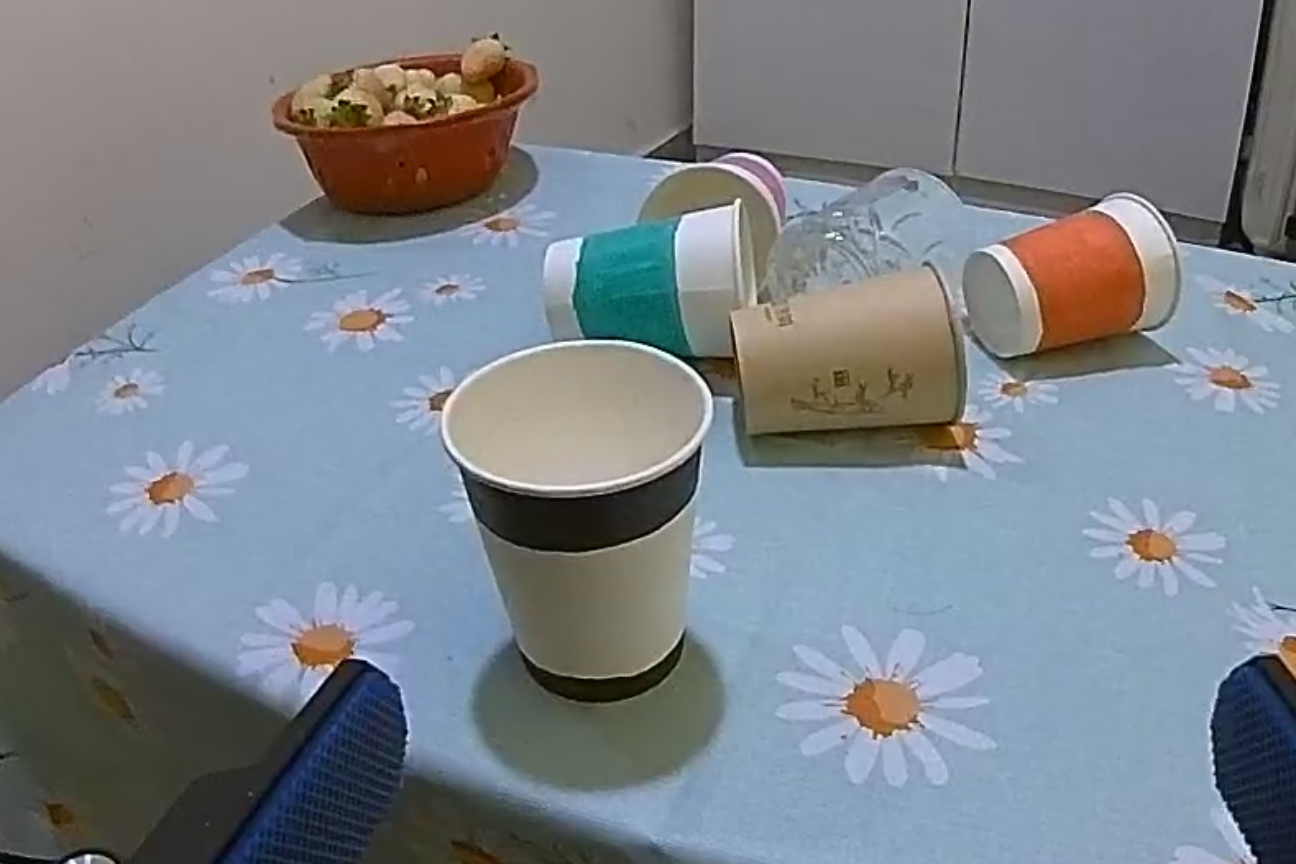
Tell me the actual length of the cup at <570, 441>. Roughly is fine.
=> ~0.10 m
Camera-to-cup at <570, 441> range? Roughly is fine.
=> ~0.28 m
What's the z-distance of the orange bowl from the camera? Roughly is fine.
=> ~0.59 m
